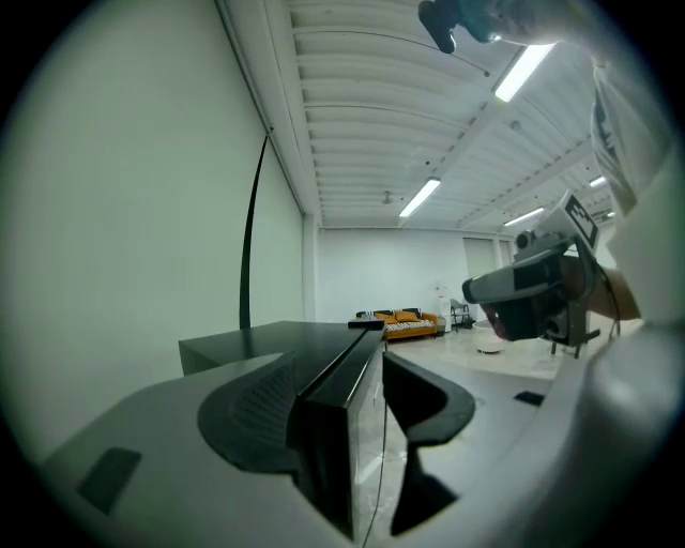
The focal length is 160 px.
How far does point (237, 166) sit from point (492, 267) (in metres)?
6.46

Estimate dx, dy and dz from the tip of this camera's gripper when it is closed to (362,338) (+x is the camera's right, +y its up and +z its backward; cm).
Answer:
(3.8, -9.0, -23.3)

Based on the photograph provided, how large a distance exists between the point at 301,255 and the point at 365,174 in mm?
1712

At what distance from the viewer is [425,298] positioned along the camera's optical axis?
391.1cm

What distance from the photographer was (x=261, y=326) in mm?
488

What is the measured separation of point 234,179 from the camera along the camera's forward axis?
0.80m

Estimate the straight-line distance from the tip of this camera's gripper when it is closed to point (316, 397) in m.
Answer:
0.08

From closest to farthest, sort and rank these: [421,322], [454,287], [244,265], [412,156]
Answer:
1. [244,265]
2. [412,156]
3. [421,322]
4. [454,287]

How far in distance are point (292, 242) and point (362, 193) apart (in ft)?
5.40

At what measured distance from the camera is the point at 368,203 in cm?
322.8

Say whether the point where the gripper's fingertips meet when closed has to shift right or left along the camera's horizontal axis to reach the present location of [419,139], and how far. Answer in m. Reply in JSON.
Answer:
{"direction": "right", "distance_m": 0.955}

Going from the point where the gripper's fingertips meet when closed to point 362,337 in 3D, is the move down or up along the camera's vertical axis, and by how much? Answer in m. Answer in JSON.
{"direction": "down", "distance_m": 0.094}

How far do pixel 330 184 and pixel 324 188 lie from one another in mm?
159

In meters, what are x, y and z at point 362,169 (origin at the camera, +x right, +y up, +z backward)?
(0.313, 1.586, -2.189)

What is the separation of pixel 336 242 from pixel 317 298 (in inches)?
64.24

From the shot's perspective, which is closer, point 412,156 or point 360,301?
point 412,156

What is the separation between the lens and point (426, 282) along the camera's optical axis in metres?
3.96

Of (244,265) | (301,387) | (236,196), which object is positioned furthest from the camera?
(244,265)

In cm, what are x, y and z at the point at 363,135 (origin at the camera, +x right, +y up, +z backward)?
(25.8, 164.7, -156.0)

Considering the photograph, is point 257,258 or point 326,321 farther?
point 326,321

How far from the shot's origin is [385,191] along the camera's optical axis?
108.19 inches

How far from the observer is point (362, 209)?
136.04 inches

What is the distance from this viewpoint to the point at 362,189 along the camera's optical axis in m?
2.72

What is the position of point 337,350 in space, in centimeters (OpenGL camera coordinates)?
(-0.7, -13.2, -26.5)

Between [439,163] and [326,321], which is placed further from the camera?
[326,321]

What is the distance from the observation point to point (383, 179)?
241.7 centimetres

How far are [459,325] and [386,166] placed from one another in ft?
13.70
